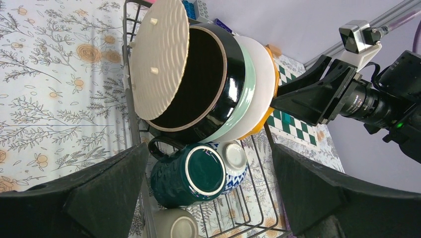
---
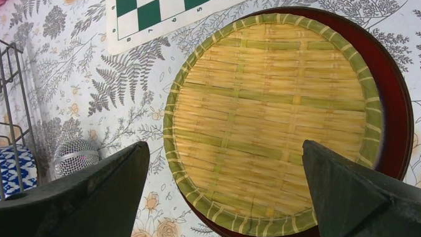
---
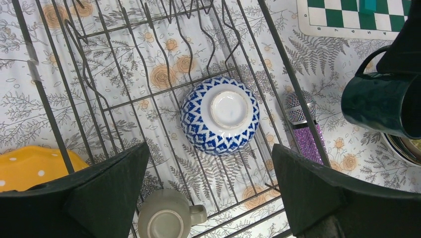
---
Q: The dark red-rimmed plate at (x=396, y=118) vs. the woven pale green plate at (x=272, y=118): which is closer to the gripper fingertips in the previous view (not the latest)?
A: The woven pale green plate.
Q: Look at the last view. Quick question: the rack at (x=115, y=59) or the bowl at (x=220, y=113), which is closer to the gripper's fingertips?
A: The bowl.
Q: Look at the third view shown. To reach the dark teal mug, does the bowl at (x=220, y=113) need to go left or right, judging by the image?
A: Right.
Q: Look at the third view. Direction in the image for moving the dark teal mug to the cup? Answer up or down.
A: Down.
